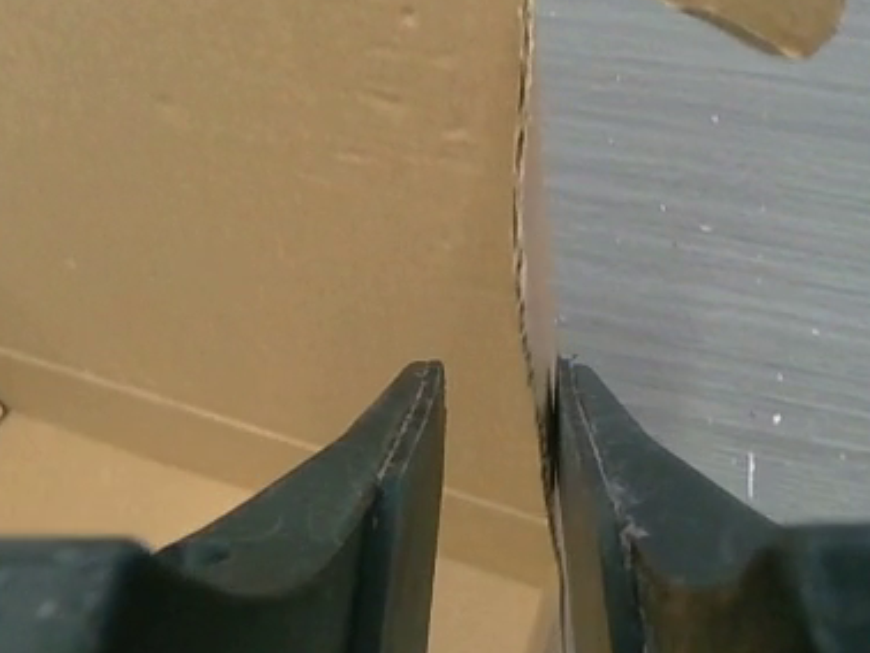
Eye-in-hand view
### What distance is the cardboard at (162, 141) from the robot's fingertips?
9.6 centimeters

